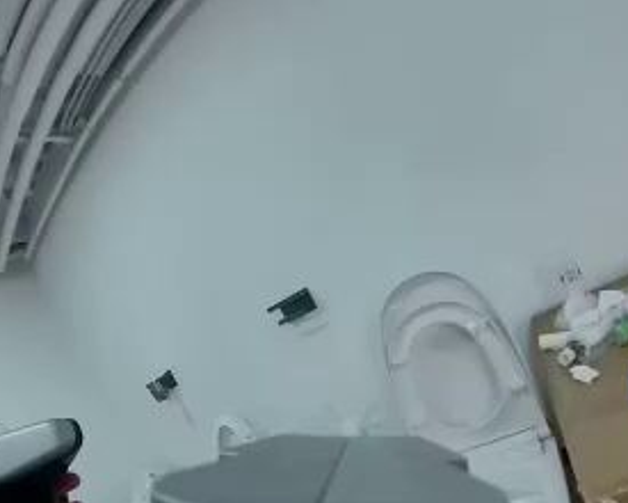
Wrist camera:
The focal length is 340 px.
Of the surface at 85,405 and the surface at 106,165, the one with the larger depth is the surface at 85,405.
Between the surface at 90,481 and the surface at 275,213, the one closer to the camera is the surface at 275,213.
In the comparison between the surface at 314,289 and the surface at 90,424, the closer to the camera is the surface at 314,289.
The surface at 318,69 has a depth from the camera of 130 centimetres.
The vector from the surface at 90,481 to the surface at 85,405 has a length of 60 centimetres.
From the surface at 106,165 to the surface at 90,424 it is 196 centimetres.
